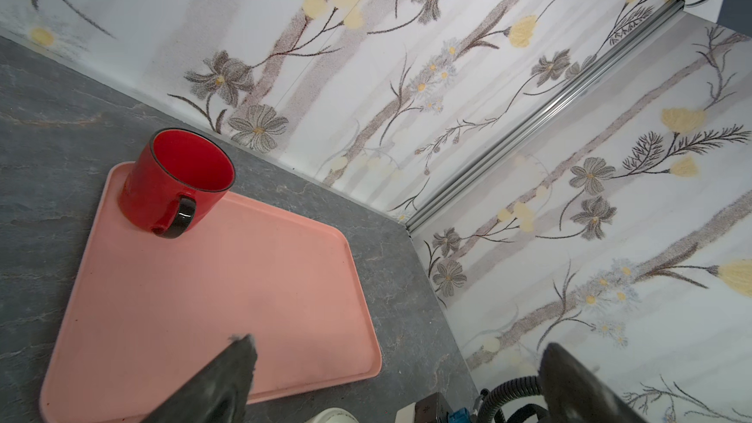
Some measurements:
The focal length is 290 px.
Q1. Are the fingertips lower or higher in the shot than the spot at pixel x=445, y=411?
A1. Higher.

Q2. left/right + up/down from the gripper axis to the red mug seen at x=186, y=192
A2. 21.3 centimeters left / 4.9 centimeters down.

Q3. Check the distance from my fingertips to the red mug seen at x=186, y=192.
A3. 29.9 centimeters.

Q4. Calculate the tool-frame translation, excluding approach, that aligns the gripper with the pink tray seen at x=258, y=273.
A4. 18.8 centimeters left / 19.0 centimeters down.

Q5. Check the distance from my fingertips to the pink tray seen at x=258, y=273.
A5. 36.6 centimeters.

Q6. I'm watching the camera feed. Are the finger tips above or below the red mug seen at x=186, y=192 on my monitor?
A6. Below.

